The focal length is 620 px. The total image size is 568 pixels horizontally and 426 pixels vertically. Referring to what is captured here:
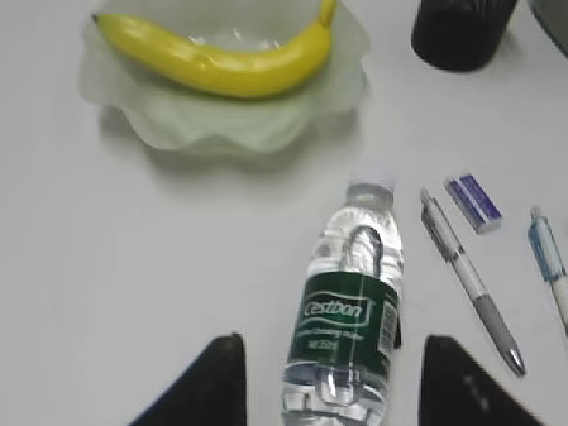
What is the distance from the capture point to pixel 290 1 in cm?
52.8

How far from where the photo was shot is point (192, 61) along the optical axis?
477 mm

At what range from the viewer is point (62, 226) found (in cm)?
43.2

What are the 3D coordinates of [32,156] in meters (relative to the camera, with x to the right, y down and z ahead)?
(-0.182, -0.041, 0.466)

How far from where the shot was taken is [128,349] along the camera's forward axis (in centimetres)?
38.5

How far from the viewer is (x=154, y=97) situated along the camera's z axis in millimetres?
500

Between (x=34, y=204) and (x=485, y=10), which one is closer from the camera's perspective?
(x=34, y=204)

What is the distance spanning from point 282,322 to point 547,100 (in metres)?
0.31

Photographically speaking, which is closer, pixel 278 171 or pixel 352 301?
pixel 352 301

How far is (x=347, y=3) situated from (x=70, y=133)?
0.924 feet

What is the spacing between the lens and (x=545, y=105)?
519 millimetres

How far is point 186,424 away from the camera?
8.6 centimetres

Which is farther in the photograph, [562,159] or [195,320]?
[562,159]

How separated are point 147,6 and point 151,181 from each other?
0.15 metres

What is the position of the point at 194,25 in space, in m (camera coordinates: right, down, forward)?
(-0.076, -0.159, 0.535)

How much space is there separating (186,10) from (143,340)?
285 mm

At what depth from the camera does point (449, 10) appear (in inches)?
19.59

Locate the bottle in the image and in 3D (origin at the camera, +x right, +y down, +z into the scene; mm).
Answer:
(351, 314), at (37, 56, 344)
